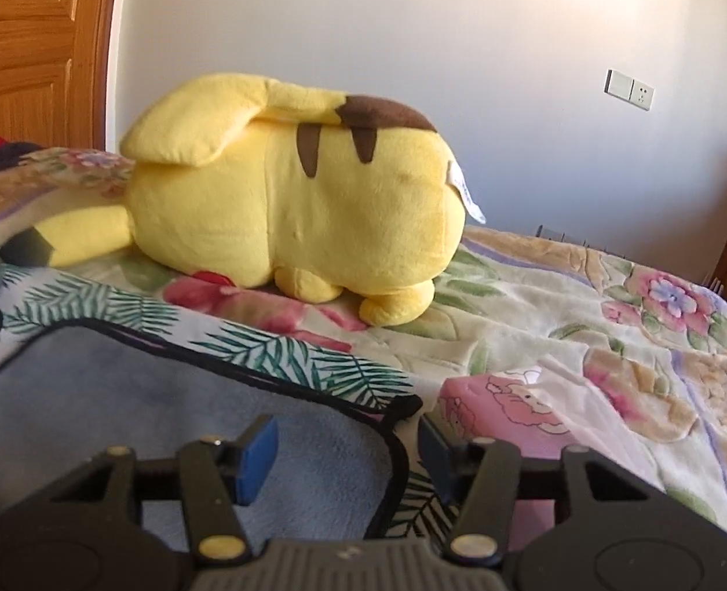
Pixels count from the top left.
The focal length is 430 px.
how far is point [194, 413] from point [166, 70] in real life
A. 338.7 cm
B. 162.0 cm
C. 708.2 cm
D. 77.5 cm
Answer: B.
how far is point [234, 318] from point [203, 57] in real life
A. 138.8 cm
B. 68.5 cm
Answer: A.
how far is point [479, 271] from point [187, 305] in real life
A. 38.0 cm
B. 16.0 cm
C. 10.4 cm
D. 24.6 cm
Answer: A.
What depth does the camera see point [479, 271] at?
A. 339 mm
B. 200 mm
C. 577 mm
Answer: C.
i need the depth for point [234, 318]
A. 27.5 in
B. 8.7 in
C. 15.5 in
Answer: C.
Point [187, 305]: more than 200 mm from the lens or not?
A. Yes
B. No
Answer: A.
